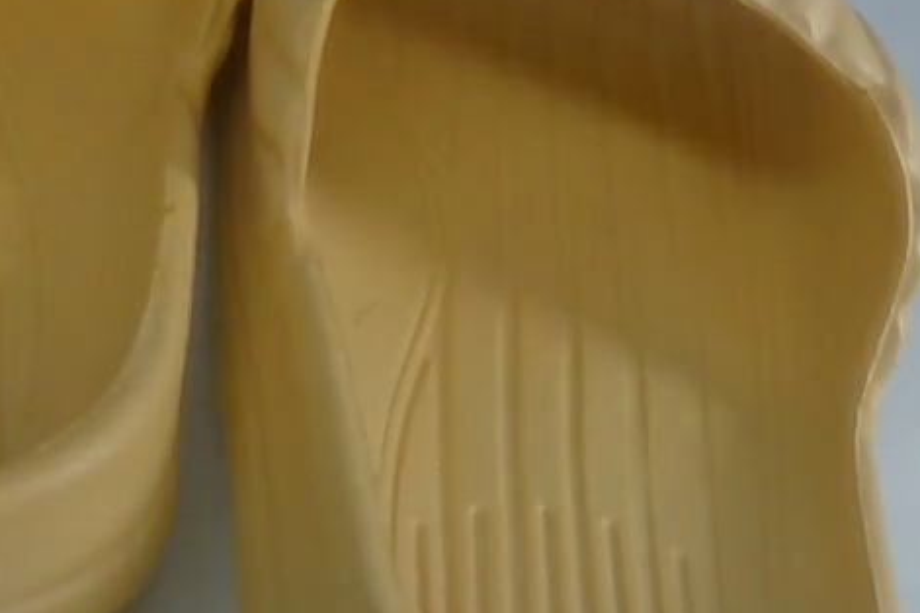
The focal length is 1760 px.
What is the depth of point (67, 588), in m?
0.183
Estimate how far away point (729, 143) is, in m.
0.282
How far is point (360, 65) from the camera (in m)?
0.267
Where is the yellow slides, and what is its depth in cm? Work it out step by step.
Position in the image: (573, 410)
Edges: (228, 377), (875, 406)
Apparent size = sqrt((875 - 228)^2 + (406 - 377)^2) = 648 px
Real size: about 8.9 cm
Distance = focal length * real size / apparent size = 1760 * 8.9 / 648 = 24.2 cm
